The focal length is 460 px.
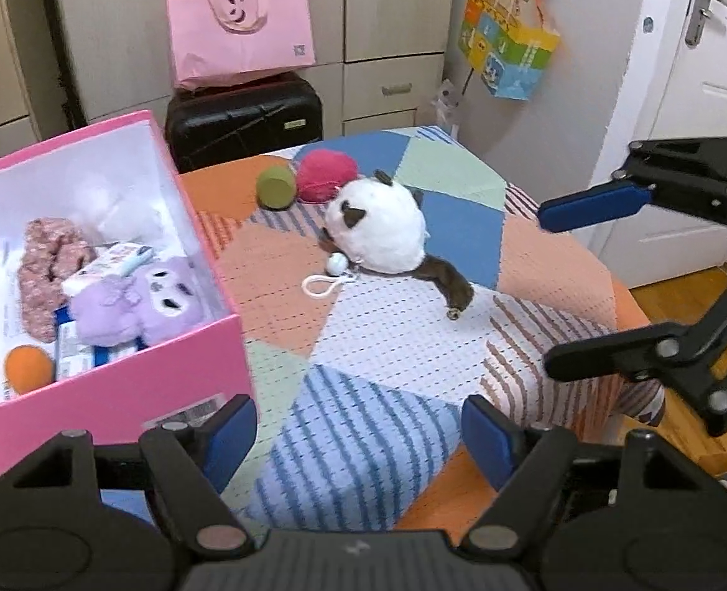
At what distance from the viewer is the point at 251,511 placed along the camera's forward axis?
0.813 ft

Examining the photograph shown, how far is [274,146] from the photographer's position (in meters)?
0.996

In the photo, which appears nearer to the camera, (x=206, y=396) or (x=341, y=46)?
(x=206, y=396)

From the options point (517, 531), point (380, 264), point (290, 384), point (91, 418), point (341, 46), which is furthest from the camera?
point (341, 46)

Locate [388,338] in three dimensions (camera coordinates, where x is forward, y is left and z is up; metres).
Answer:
(0.348, -0.019, -0.032)

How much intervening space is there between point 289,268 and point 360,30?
1004mm

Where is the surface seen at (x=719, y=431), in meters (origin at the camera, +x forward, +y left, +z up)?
(0.102, -0.105, -0.040)

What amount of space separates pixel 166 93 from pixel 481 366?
3.394 feet

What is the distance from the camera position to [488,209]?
18.30 inches

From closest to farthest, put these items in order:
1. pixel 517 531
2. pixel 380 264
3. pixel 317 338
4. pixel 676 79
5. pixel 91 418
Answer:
pixel 517 531, pixel 91 418, pixel 317 338, pixel 380 264, pixel 676 79

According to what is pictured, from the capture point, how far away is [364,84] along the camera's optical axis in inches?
49.20

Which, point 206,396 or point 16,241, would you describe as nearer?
point 206,396

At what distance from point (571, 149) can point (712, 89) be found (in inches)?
16.80

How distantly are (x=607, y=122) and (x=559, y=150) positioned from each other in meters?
0.174

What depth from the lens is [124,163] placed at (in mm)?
391

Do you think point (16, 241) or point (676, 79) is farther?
point (676, 79)

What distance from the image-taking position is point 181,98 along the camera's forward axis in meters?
0.955

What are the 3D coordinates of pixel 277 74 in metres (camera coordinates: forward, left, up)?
(0.962, 0.194, 0.504)

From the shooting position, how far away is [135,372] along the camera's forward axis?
19.6cm

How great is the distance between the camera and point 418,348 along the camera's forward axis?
341 millimetres

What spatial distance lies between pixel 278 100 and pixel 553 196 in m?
0.690

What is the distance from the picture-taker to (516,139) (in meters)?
1.127

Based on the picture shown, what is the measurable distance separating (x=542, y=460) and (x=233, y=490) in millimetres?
222
